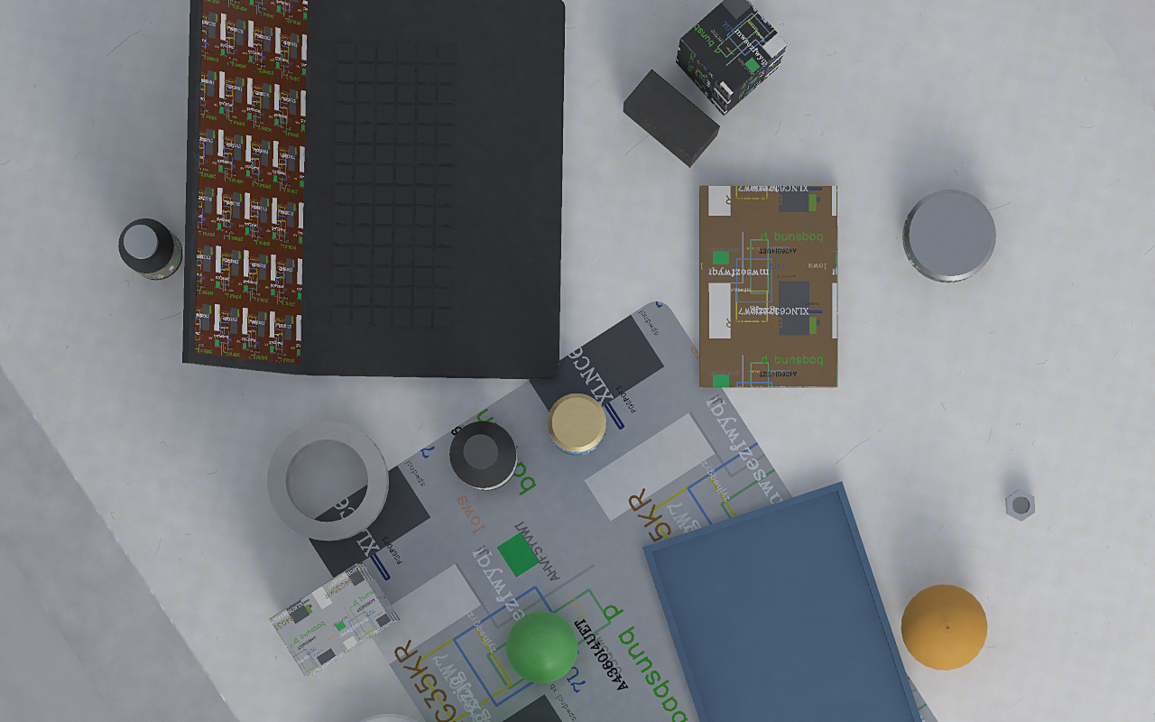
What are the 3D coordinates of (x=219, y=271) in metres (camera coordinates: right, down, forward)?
(-0.321, -0.080, 3.967)

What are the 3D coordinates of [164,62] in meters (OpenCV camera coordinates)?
(-0.387, -0.279, 4.143)

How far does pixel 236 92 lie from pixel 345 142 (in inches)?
6.40

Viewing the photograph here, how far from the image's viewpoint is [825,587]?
4.12 m

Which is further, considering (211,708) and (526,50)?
(211,708)

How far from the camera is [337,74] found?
4.13 metres

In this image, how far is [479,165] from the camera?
162.42 inches

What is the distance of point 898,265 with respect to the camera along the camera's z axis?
4133mm

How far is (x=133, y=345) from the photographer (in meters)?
4.13

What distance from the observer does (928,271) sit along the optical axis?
4099 millimetres

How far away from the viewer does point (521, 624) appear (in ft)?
13.34

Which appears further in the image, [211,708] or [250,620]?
[211,708]

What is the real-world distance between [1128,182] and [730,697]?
60.8cm

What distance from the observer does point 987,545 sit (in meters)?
4.12

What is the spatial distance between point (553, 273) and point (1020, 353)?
442 millimetres

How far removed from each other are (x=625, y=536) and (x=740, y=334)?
216 mm

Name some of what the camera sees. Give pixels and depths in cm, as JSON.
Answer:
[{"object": "can", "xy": [577, 424], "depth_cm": 399.1}]
